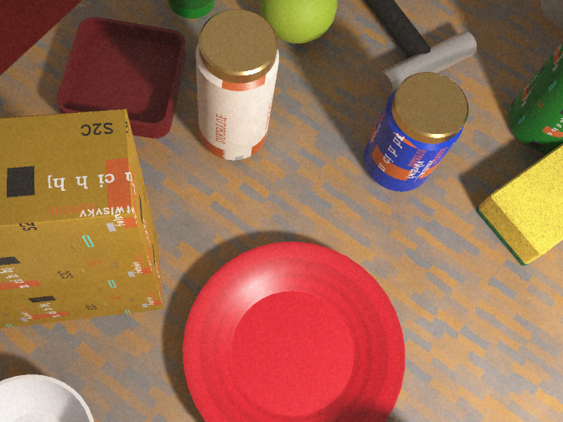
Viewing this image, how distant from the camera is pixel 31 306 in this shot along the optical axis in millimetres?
495

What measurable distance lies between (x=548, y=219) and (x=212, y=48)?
0.341 metres

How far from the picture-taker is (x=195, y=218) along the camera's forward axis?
1.968 ft

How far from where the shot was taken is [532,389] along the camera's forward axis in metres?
0.573

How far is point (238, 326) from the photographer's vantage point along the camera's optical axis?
1.849 feet

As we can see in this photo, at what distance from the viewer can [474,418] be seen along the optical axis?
55.9 centimetres

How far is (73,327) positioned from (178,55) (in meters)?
0.290

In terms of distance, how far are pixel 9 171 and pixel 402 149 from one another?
0.325 meters

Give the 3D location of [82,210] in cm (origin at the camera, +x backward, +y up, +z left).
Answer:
(-34.6, 0.0, 10.7)

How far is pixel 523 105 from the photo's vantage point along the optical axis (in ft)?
2.084

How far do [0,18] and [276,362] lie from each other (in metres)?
1.437

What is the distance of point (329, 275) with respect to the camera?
57.9 cm

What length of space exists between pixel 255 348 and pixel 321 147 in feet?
0.688

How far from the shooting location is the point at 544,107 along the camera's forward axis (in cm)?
60.5

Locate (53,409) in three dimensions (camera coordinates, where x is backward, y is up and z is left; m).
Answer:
(-0.521, -0.161, 0.185)

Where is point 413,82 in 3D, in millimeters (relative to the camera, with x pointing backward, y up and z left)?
(-542, 108, -111)

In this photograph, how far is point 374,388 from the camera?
21.49 inches

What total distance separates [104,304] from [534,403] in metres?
0.382
